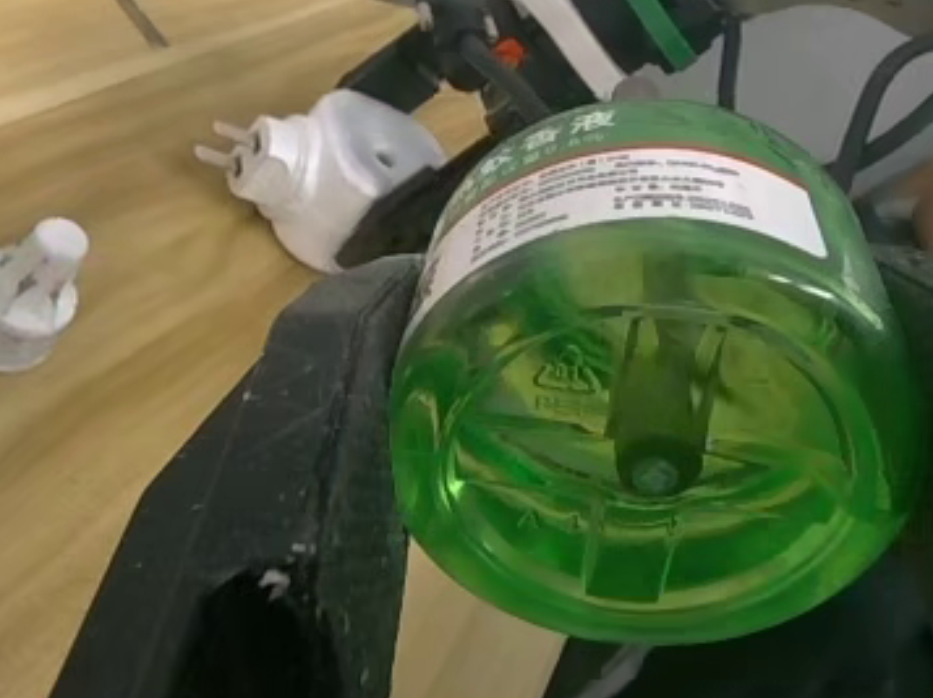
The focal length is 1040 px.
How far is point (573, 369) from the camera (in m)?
0.08
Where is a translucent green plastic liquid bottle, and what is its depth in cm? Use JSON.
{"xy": [644, 367], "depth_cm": 7.9}
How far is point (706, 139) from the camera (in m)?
0.09
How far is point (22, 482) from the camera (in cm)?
24.7
